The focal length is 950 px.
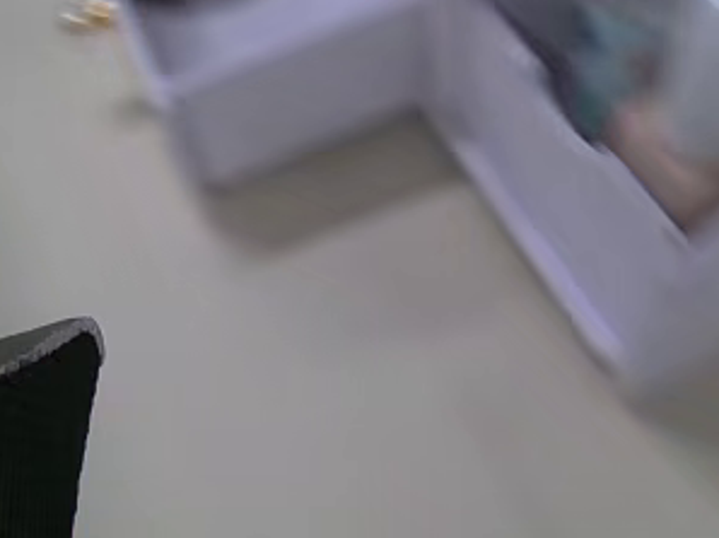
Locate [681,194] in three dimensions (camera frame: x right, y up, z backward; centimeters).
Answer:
(7.9, 1.8, -23.5)

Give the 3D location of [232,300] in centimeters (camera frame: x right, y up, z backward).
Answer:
(-4.1, -1.0, -30.5)

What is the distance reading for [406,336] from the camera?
0.295 meters

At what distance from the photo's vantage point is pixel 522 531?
26.1cm

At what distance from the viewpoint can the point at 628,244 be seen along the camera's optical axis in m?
0.246

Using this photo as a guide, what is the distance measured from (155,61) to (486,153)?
0.127 metres

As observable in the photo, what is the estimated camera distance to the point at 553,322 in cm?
29.5

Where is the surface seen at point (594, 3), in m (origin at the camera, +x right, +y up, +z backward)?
(0.063, 0.072, -0.255)

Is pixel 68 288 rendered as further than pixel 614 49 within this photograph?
Yes

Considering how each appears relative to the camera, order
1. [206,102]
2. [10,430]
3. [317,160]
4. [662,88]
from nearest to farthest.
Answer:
[10,430] → [662,88] → [206,102] → [317,160]

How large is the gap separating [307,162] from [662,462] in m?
0.153

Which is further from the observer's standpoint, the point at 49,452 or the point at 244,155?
the point at 244,155

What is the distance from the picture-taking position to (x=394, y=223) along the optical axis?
31.8 cm

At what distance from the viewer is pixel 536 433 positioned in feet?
0.905

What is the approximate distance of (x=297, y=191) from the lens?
1.071 ft

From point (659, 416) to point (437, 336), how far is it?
0.069 metres

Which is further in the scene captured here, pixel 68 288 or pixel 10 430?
pixel 68 288

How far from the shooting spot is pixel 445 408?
281 mm

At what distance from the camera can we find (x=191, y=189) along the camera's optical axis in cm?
33.0

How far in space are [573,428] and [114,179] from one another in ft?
0.582

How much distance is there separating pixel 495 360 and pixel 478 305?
2.0 centimetres

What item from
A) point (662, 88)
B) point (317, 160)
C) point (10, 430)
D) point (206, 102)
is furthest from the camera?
point (317, 160)
